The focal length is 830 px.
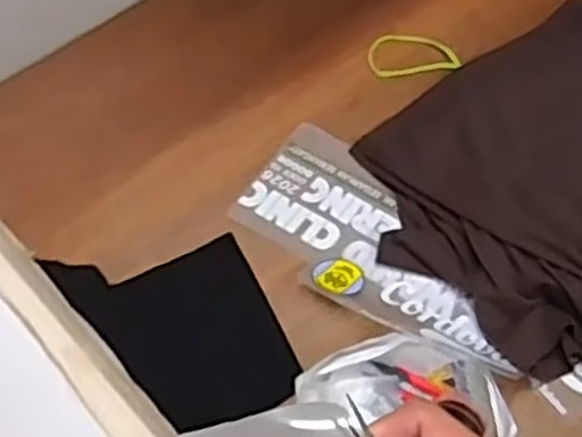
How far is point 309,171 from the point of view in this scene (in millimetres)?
942

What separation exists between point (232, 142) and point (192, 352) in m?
0.27

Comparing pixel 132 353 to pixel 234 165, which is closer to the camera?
pixel 132 353

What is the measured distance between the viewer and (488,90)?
939mm

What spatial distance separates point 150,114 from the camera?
1029 mm

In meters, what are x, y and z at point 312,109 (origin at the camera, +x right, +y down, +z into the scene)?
(0.027, -0.128, 0.994)

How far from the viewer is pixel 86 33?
1.11m

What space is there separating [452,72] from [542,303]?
0.32 m

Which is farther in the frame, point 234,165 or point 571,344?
point 234,165

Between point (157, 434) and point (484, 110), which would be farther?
point (484, 110)

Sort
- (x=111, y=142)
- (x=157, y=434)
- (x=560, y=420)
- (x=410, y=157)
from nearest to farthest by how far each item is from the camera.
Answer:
(x=157, y=434) → (x=560, y=420) → (x=410, y=157) → (x=111, y=142)

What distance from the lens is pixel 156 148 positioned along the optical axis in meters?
1.00

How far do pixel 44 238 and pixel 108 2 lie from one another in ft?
1.09

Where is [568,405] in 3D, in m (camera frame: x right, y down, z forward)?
(0.271, 0.184, 0.781)

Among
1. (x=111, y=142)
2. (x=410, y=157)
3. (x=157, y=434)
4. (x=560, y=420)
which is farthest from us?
(x=111, y=142)

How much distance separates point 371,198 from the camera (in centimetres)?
91.8

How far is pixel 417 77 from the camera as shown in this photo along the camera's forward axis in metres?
1.00

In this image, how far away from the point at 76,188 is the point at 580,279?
562 mm

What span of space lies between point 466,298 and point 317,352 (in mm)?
161

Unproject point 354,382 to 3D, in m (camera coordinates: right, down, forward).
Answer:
(0.061, 0.158, 0.797)

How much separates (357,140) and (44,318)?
1.352 feet

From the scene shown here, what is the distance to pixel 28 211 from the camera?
96.6cm

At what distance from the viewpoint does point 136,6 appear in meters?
1.12
